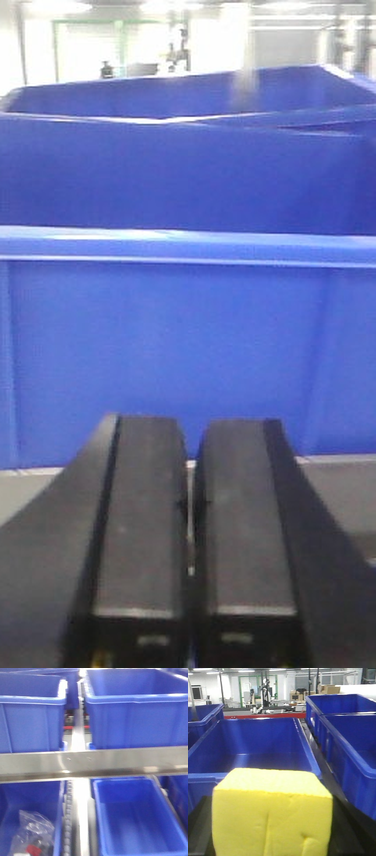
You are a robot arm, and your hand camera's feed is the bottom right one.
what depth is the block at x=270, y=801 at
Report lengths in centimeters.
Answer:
Around 7.5 centimeters.
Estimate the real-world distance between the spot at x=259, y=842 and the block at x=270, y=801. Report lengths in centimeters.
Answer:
1.9 centimeters or so.
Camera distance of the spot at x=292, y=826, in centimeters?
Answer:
It's roughly 7.9 centimeters from the lens.
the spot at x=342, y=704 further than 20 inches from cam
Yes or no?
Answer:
Yes.
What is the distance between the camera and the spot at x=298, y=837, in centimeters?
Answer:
About 8.1 centimeters.
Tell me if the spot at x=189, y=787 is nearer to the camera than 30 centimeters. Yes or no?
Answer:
No.
